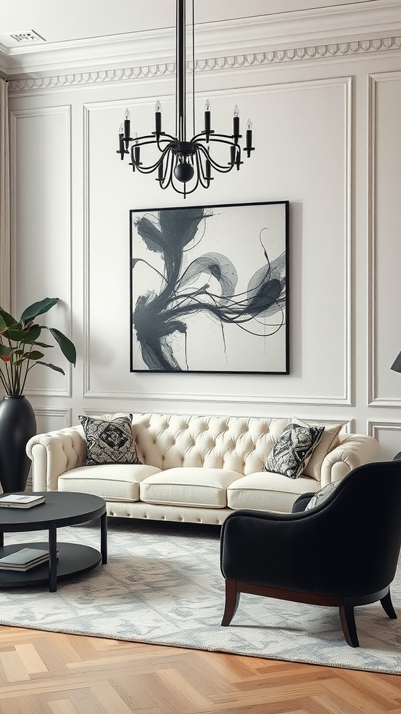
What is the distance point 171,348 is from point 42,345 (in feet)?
3.35

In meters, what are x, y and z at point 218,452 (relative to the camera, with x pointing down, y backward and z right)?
(0.68, -5.27, 0.13)

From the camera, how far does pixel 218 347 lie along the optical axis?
18.7 feet

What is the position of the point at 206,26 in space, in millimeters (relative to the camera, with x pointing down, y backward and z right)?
(-2465, -5523, 44)

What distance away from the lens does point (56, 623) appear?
3379 millimetres

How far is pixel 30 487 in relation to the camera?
633 cm

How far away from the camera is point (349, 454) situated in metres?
4.51

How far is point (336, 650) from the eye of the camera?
306 cm

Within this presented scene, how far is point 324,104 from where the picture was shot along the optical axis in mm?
5449

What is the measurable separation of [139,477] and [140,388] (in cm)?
112

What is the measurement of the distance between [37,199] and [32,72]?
1.06 meters

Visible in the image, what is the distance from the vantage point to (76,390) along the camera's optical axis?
6.18 m

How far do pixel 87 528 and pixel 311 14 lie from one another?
4.00 m

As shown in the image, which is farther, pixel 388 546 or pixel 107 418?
pixel 107 418

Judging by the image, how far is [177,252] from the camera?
229 inches

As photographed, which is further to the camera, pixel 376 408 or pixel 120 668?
pixel 376 408

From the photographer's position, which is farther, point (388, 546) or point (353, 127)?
point (353, 127)

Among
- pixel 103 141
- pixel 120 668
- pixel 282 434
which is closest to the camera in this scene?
pixel 120 668

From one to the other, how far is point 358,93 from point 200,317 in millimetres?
2014

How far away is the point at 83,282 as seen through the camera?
6145mm

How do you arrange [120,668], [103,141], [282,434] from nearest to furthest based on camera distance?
[120,668], [282,434], [103,141]

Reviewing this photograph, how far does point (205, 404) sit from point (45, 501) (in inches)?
73.5

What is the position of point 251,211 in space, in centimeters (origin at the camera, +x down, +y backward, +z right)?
(-110, -562, 39)
